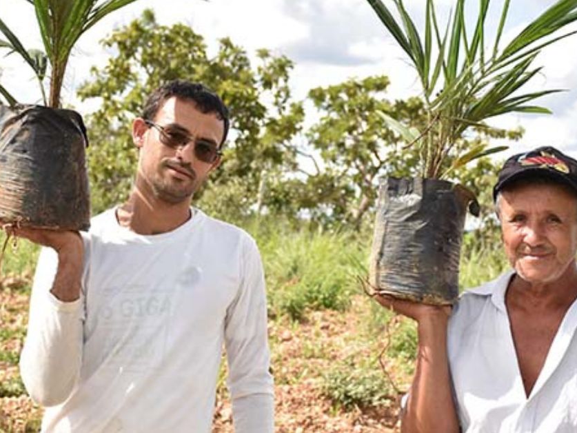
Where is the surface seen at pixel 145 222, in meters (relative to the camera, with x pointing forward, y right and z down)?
(2.36, -0.36, 0.01)

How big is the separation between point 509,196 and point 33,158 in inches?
43.4

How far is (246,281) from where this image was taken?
2.40m

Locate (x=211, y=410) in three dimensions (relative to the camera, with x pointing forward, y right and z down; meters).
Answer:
(2.34, -0.19, 0.48)

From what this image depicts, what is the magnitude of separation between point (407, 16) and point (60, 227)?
1.04 metres

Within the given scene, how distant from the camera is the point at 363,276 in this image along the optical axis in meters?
6.93

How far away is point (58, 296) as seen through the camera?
2166 mm

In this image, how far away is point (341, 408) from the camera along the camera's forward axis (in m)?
5.02

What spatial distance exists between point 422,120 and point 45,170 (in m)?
10.5

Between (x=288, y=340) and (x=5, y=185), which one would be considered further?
(x=288, y=340)

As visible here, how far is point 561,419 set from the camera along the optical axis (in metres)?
2.06

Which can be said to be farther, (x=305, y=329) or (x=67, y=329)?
(x=305, y=329)

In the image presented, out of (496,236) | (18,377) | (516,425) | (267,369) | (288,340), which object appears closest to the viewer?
(516,425)

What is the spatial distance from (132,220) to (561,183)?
104cm

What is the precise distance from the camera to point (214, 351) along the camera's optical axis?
7.59ft

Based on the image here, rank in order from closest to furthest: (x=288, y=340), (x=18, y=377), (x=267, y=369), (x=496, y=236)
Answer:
(x=267, y=369) → (x=18, y=377) → (x=288, y=340) → (x=496, y=236)

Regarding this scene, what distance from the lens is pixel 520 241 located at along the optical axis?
2141 mm

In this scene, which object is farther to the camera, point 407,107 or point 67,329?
point 407,107

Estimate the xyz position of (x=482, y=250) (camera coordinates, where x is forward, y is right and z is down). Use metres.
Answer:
(8.55, 1.76, 0.31)

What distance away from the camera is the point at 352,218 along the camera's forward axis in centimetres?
1243

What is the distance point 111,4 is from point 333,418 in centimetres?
301

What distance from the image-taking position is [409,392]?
87.9 inches

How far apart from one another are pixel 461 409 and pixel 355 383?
297 cm
